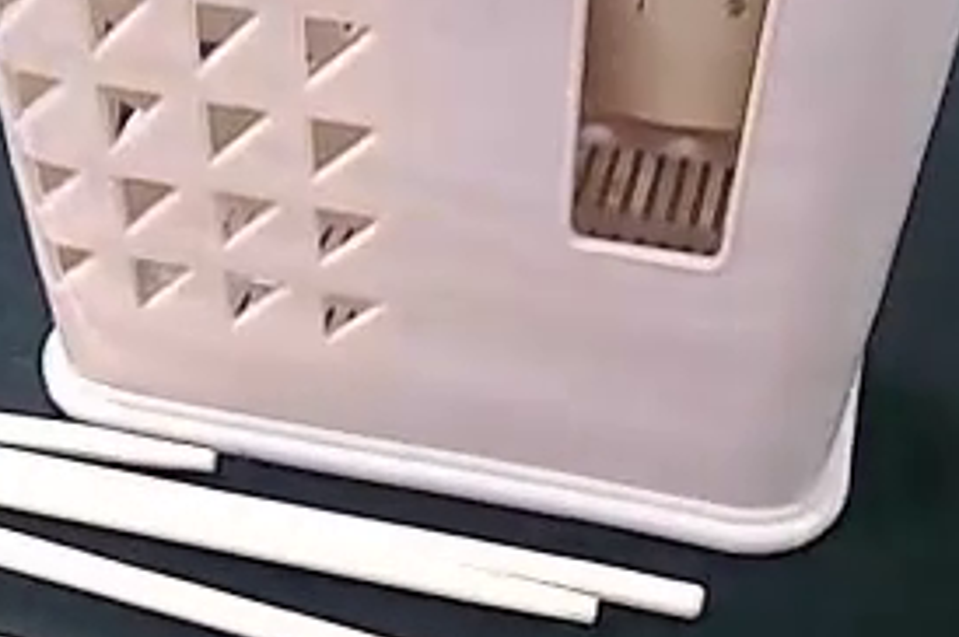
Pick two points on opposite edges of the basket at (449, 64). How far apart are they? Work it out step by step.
Actual span ≈ 13.8 cm
Edges: (5, 134), (929, 134)
Apparent span = 929 − 5 = 924 px
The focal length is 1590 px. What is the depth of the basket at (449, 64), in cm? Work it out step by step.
Depth = focal length × actual span ÷ apparent span = 1590 × 13.8 ÷ 924 = 23.7 cm
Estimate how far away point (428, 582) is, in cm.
24.3
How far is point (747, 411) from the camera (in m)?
0.247
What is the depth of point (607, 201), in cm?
23.3
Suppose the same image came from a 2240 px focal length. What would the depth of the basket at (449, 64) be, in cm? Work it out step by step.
Depth = focal length × actual span ÷ apparent span = 2240 × 13.8 ÷ 924 = 33.5 cm
